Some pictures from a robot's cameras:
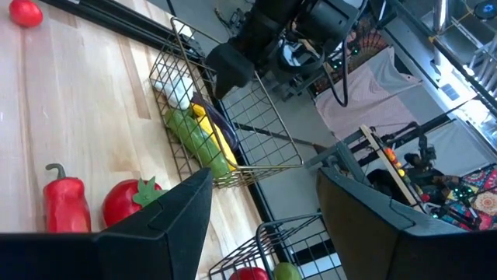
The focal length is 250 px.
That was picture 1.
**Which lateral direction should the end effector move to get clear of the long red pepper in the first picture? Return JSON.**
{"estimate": "right"}

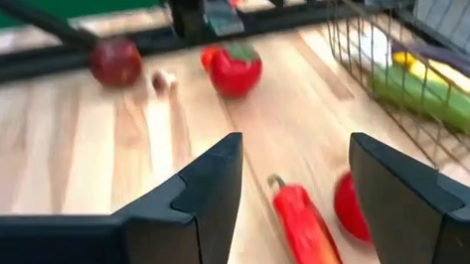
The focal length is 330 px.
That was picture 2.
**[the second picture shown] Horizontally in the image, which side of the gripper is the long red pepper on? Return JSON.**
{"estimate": "right"}

